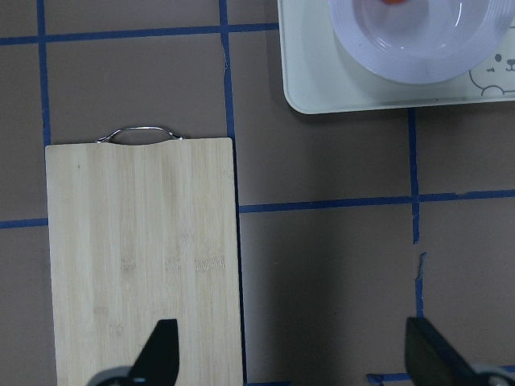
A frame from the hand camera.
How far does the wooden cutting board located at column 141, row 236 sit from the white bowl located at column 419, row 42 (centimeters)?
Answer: 44.3cm
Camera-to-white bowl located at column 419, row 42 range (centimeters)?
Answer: 49.1cm
